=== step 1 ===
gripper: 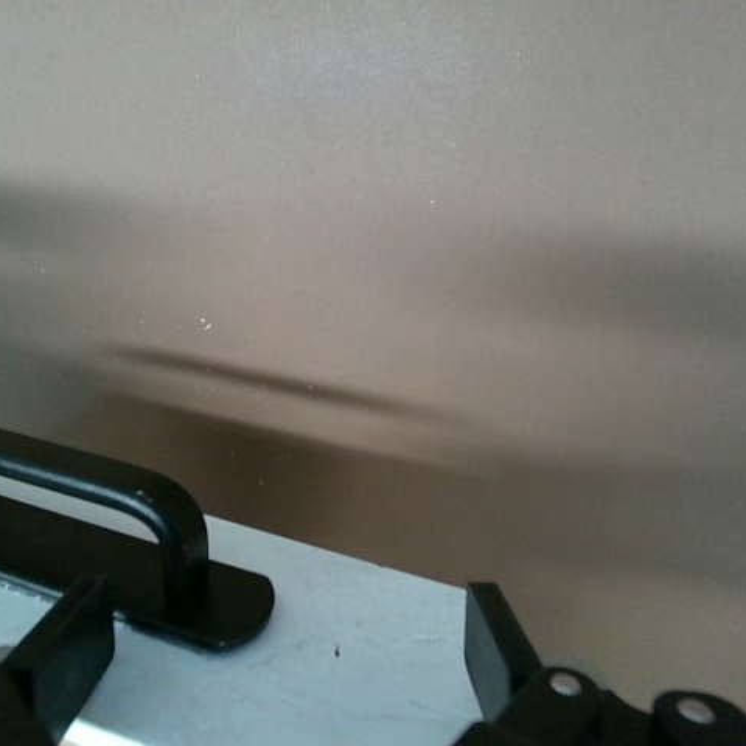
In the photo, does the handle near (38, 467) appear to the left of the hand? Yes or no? Yes.
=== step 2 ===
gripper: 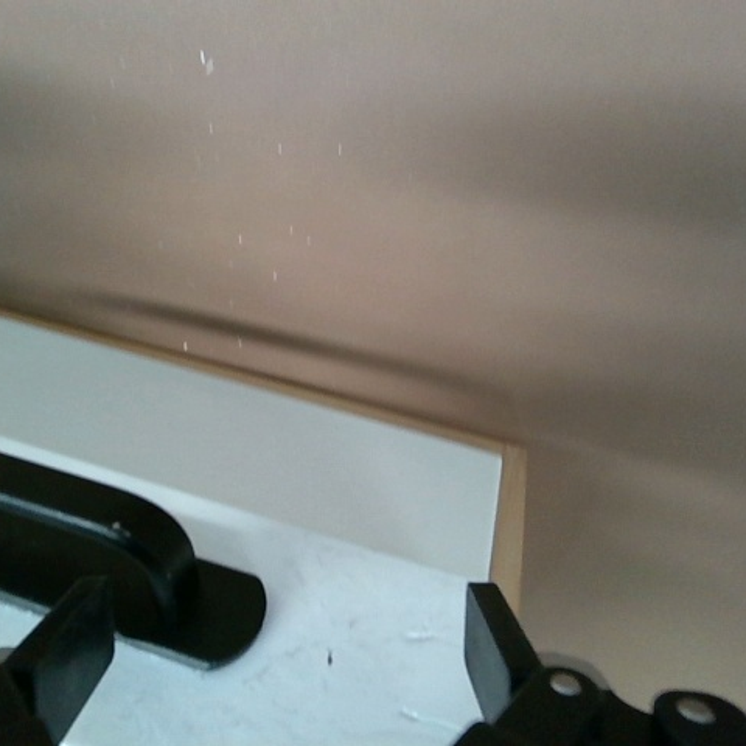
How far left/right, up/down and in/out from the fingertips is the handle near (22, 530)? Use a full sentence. The fingertips will meet the handle near (22, 530) after a gripper-frame move of 81 mm to the left, 13 mm up and 13 mm forward.
